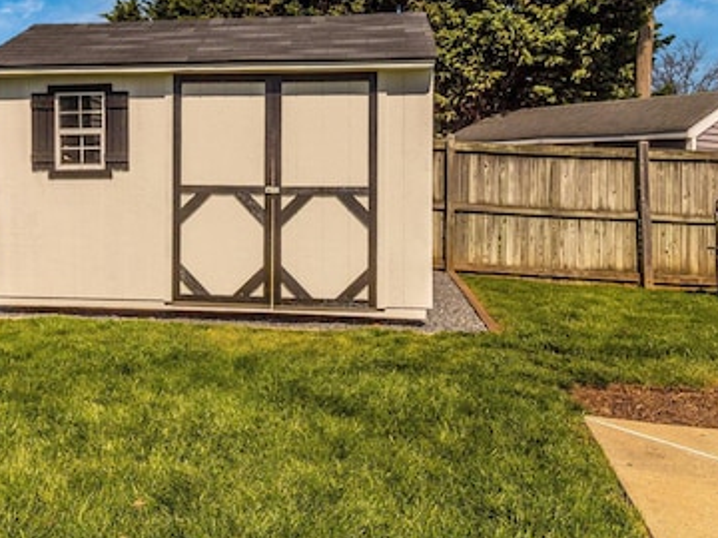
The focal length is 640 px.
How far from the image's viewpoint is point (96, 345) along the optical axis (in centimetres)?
590

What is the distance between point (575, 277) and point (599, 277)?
33 cm

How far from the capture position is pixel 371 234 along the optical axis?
724 cm

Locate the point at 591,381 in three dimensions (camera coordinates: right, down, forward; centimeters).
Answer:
(186, 90, 573)

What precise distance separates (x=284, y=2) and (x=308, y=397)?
23.1m

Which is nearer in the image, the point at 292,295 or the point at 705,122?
the point at 292,295

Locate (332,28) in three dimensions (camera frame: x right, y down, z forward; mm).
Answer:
(-347, -3014, 7826)

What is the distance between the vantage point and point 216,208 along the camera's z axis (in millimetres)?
7207

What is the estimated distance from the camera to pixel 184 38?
762 centimetres

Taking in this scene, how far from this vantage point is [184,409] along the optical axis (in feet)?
14.5

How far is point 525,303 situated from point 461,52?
566 inches

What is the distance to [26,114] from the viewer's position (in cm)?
704

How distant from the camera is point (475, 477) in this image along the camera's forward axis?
3747 mm

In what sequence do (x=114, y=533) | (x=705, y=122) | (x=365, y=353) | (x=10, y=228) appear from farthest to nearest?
1. (x=705, y=122)
2. (x=10, y=228)
3. (x=365, y=353)
4. (x=114, y=533)

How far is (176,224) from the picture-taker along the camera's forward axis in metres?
7.22

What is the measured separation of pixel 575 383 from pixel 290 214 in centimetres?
332

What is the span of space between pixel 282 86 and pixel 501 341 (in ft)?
11.7

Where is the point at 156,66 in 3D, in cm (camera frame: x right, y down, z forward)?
(-229, -229, 684)

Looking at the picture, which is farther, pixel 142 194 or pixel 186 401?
pixel 142 194

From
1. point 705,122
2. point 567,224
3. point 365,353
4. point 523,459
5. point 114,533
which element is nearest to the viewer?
point 114,533

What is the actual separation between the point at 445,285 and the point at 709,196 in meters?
3.97

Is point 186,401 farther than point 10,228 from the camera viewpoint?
No

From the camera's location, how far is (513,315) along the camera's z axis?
7.98m
